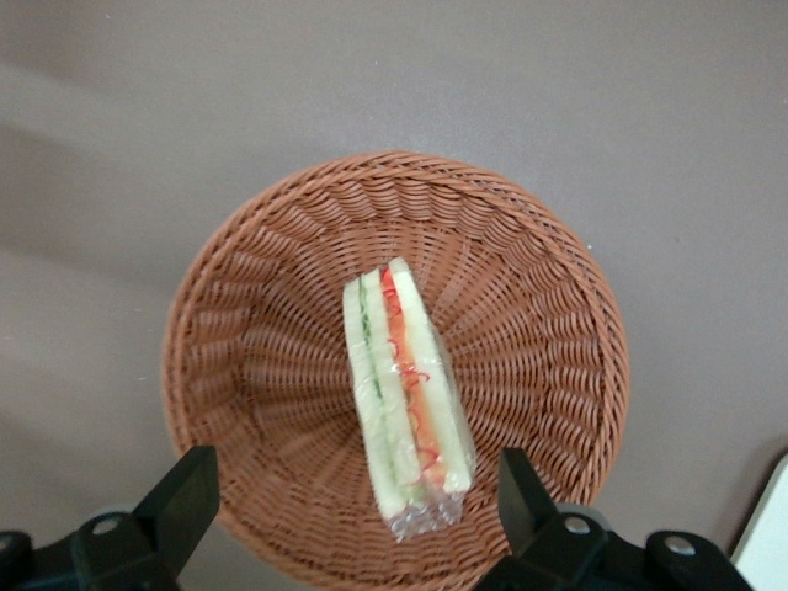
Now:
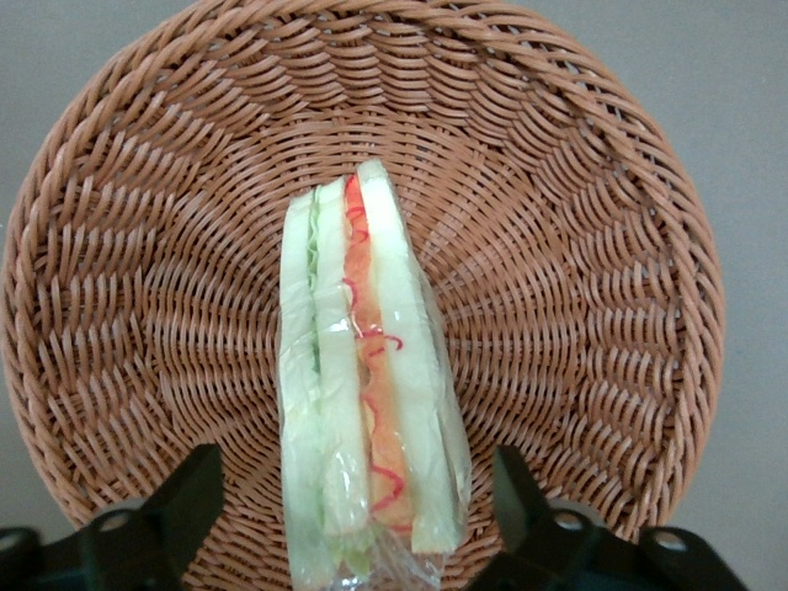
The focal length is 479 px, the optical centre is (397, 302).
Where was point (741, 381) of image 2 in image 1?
[659, 383]
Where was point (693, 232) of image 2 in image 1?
[602, 295]
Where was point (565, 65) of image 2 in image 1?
[516, 200]
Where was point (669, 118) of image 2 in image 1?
[591, 211]
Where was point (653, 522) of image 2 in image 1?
[596, 481]
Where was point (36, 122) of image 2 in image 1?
[163, 238]
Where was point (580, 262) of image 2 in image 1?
[538, 311]
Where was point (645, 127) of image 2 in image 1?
[567, 235]
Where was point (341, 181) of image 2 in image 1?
[378, 271]
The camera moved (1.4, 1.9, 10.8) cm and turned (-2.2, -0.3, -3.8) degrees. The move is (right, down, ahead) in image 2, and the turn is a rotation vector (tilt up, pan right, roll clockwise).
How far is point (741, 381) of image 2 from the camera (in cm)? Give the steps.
Same point in image 1: (659, 383)
Lens distortion: small
Corrected for the turn = (659, 383) rotated by (2.2, 0.3, 3.8) degrees = (655, 382)
Disparity in x = 655 − 741 = -86 px
Pixels from centre = 655 − 397 = 258 px
Depth = (focal length × move right − pixels from centre × move ahead) ÷ disparity = (479 × 1.4 − 258 × 10.8) ÷ (-86) = (670.6 − 2786.4) ÷ (-86) = -2115.8 ÷ (-86) = 24.6 cm
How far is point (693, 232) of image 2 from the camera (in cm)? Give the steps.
Same point in image 1: (602, 295)
Lens distortion: small
Corrected for the turn = (602, 295) rotated by (2.2, 0.3, 3.8) degrees = (606, 290)
Disparity in x = 606 − 693 = -87 px
Pixels from centre = 606 − 397 = 209 px
Depth = (focal length × move right − pixels from centre × move ahead) ÷ disparity = (479 × 1.4 − 209 × 10.8) ÷ (-87) = (670.6 − 2257.2) ÷ (-87) = -1586.6 ÷ (-87) = 18.2 cm
